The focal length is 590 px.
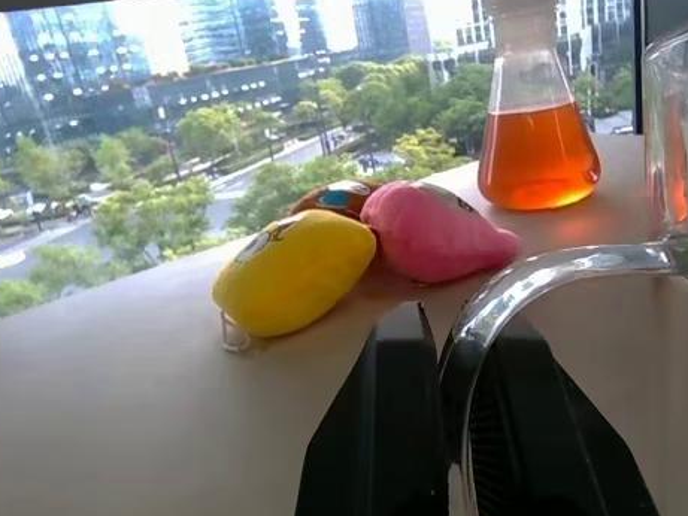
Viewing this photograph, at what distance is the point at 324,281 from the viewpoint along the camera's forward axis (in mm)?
331

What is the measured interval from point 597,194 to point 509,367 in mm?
451

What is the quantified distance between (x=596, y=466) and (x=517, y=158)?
0.414 metres

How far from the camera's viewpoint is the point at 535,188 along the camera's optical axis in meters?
0.447

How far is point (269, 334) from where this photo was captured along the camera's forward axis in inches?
13.07

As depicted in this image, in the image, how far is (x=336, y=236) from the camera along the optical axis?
33.6 centimetres

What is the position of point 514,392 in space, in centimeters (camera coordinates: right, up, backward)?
(2.0, -1.6, -6.9)

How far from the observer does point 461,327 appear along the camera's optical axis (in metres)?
0.084

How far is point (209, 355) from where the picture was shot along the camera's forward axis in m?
0.315

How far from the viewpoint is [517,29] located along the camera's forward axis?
1.435ft

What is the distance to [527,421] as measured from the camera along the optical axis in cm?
6.5

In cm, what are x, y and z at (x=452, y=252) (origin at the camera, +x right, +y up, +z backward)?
(6.3, 0.4, -34.2)

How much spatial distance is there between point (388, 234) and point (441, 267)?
37 millimetres

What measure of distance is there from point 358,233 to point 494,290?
0.256 meters

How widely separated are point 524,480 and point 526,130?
0.418 meters

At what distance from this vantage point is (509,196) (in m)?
0.458

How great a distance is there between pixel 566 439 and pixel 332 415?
0.088 feet

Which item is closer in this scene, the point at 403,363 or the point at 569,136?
the point at 403,363

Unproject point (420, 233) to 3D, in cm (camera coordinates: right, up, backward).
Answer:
(4.5, 1.5, -34.5)
